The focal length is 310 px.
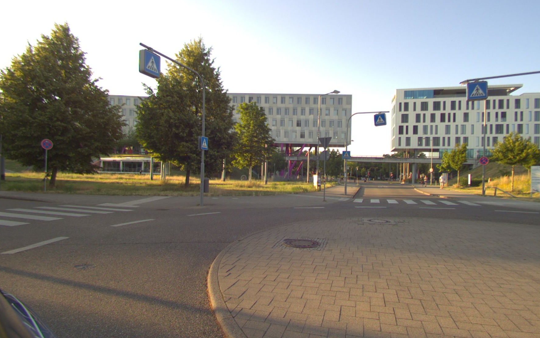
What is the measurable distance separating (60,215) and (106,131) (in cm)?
1208

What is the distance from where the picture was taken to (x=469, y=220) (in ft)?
32.1

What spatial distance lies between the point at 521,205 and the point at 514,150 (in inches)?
540

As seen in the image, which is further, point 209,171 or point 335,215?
point 209,171

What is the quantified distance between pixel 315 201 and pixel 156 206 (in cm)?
858

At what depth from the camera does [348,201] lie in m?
18.4

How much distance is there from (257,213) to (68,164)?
752 inches

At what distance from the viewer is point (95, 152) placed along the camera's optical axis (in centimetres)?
2116

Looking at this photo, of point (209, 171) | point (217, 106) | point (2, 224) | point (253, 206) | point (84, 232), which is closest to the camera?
point (84, 232)

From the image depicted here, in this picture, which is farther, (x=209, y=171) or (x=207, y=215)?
(x=209, y=171)

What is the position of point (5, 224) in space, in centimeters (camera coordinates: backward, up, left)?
(-892, -154, 763)

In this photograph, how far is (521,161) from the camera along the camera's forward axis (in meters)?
26.1

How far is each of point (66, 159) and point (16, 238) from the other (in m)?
16.8

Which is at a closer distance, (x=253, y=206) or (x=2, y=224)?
(x=2, y=224)

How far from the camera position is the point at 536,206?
1500 cm

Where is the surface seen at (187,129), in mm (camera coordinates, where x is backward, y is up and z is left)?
(-23093, 2914, 6190)

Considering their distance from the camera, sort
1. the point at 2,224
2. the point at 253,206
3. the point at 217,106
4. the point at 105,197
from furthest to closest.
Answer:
the point at 217,106 → the point at 105,197 → the point at 253,206 → the point at 2,224

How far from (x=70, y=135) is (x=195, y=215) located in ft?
44.8

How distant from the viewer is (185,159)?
2233 cm

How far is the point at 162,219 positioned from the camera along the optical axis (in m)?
10.1

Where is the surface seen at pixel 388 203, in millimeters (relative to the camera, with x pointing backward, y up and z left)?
(-16732, -1869, -6527)

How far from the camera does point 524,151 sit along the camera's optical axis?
2569 cm

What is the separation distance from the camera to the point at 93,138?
2110 centimetres
